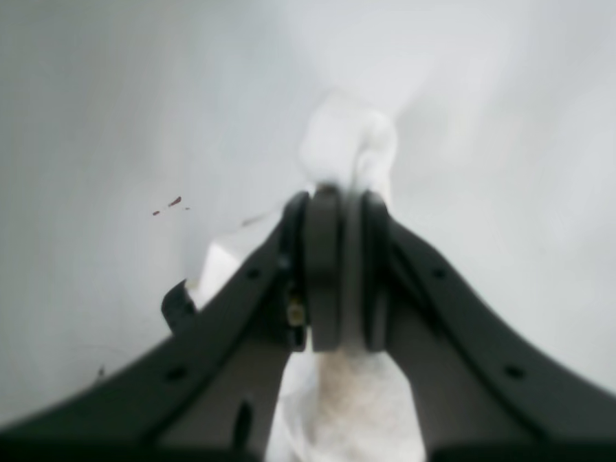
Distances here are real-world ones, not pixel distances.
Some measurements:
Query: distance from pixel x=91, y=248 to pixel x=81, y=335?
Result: 6.0 centimetres
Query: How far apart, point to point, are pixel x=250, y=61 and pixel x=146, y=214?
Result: 13.8 centimetres
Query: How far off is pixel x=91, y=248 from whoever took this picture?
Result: 28.4 centimetres
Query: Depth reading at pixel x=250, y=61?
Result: 29.5 centimetres
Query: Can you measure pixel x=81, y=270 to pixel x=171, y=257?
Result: 6.9 centimetres
